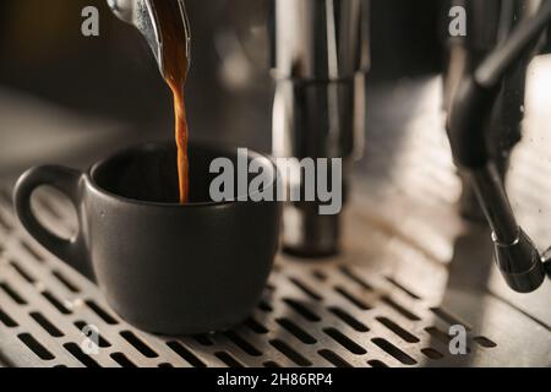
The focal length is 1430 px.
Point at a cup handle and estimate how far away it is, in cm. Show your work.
Position in the image: (39, 230)
Endpoints: (34, 168), (92, 279)
Size in pixels = sqrt((92 - 34)^2 + (279 - 168)^2) = 125 px
Actual size: about 4.3 cm
Distance = focal length * actual size / size in pixels = 1430 * 4.3 / 125 = 49.2 cm
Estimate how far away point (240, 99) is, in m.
0.648
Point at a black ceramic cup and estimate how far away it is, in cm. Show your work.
Position in the image: (161, 237)
Endpoints: (18, 183), (266, 278)
Size in pixels = sqrt((266 - 18)^2 + (278 - 183)^2) = 266 px
Actual size: about 8.7 cm
Distance = focal length * actual size / size in pixels = 1430 * 8.7 / 266 = 46.8 cm
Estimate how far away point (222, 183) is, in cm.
50.6
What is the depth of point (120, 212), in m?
0.462
